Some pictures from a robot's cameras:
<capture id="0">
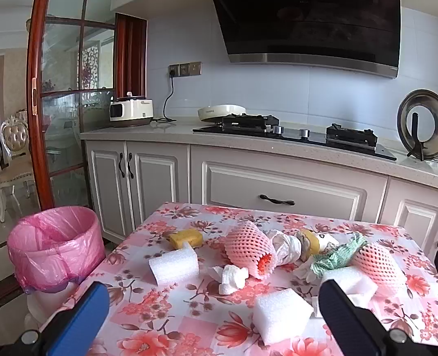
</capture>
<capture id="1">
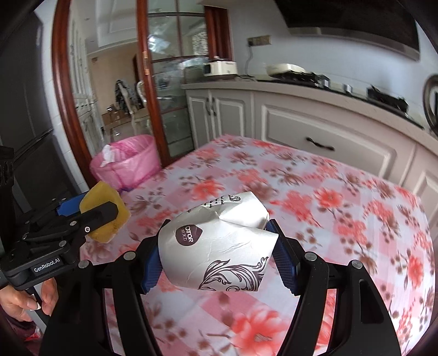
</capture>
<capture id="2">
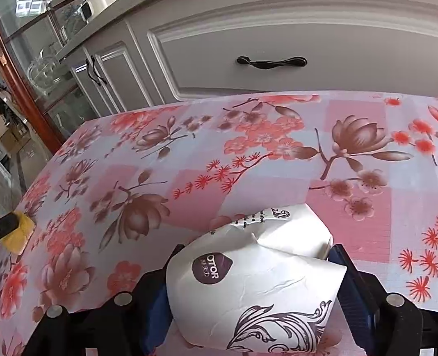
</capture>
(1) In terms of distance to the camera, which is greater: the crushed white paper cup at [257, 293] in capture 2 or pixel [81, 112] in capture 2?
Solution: Pixel [81, 112] in capture 2.
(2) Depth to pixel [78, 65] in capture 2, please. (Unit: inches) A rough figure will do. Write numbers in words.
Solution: Thirty-six inches.
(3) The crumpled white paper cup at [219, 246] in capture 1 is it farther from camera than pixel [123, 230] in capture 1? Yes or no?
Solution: No.
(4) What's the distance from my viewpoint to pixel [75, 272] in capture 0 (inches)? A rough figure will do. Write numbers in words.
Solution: Seventeen inches.
